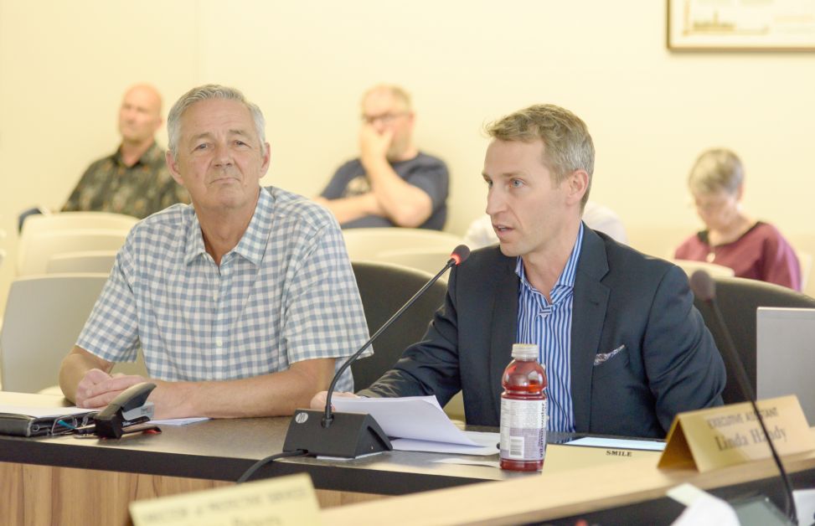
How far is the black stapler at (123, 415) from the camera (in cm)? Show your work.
Edge pixels: (94, 425), (155, 387)
Actual size across the view ≈ 11.8 cm
Size in the image = √((155 − 94)² + (425 − 387)²) = 72 px
Focal length ≈ 2250 px
Distance = focal length × actual size ÷ size in the image = 2250 × 11.8 ÷ 72 = 368.8 cm
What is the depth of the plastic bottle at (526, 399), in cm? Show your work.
Edge pixels: (525, 344), (522, 472)
Actual size across the view ≈ 19.2 cm
Size in the image = √((525 − 522)² + (472 − 344)²) = 128 px
Distance = focal length × actual size ÷ size in the image = 2250 × 19.2 ÷ 128 = 337.5 cm
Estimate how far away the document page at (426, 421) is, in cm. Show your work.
Edge pixels: (333, 398), (497, 452)
Actual size across the view ≈ 27.1 cm
Size in the image = √((497 − 333)² + (452 − 398)²) = 173 px
Distance = focal length × actual size ÷ size in the image = 2250 × 27.1 ÷ 173 = 352.5 cm
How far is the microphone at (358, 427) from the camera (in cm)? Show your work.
Edge pixels: (469, 255), (283, 447)
Actual size across the view ≈ 41.1 cm
Size in the image = √((469 − 283)² + (447 − 255)²) = 267 px
Distance = focal length × actual size ÷ size in the image = 2250 × 41.1 ÷ 267 = 346.3 cm
